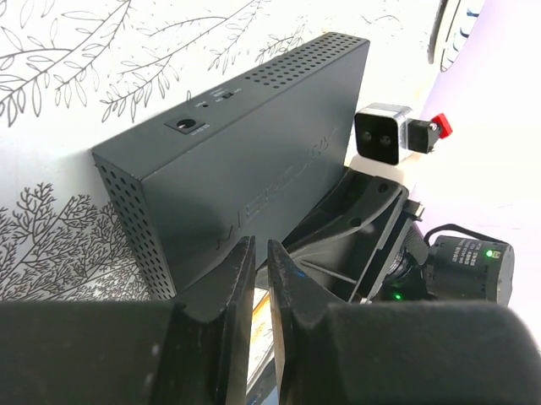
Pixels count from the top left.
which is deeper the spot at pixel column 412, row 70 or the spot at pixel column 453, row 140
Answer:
The spot at pixel column 453, row 140
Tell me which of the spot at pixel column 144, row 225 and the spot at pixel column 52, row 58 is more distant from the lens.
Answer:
The spot at pixel column 144, row 225
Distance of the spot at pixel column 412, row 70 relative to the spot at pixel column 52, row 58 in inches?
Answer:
16.1 in
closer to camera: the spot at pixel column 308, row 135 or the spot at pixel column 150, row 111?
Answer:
The spot at pixel column 150, row 111
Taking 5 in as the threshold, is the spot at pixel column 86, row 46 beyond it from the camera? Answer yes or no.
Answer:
No
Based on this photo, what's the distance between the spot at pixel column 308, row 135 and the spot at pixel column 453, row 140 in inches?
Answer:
21.8 in
